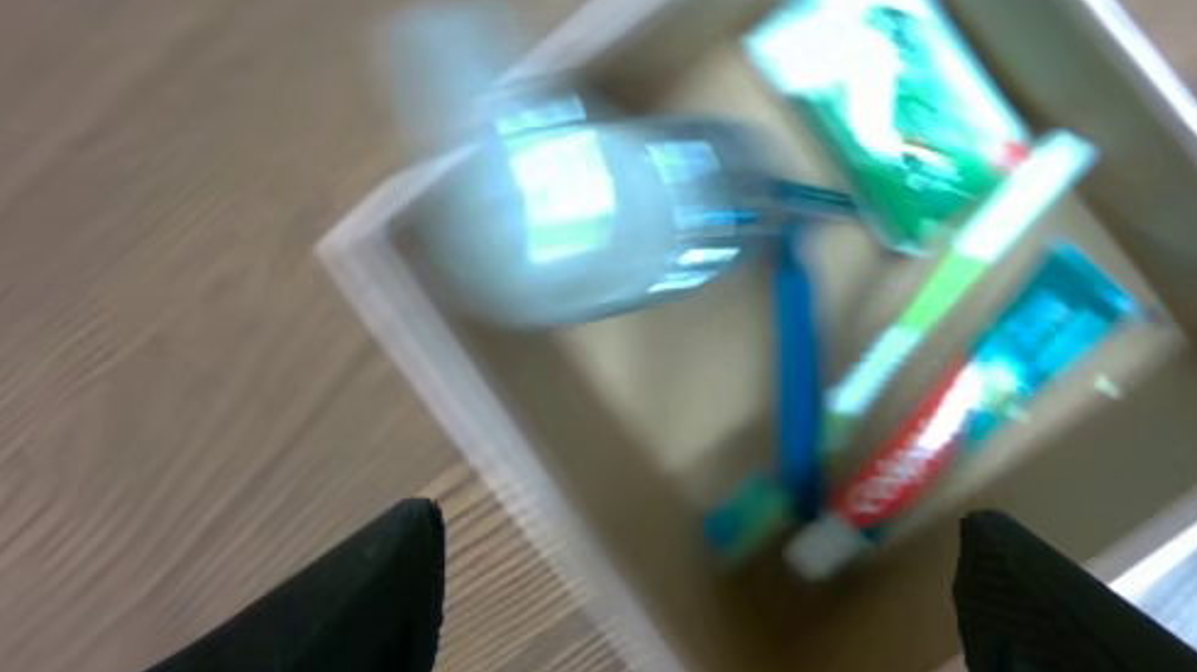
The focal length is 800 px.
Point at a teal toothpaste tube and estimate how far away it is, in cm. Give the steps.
Position in the image: (1071, 306)
Edges: (800, 573), (1102, 271)
Size in pixels = √((1102 − 800)² + (573 − 271)²) = 427 px
True size ≈ 14.8 cm
Depth = focal length × true size ÷ size in pixels = 800 × 14.8 ÷ 427 = 27.7 cm
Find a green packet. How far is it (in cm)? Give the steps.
Position in the image: (858, 50)
Edges: (818, 136), (959, 34)
Size in pixels = √((959 − 818)² + (136 − 34)²) = 174 px
True size ≈ 5.6 cm
Depth = focal length × true size ÷ size in pixels = 800 × 5.6 ÷ 174 = 25.7 cm
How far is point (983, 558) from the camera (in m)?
0.086
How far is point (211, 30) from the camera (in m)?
0.320
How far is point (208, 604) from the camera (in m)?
0.325
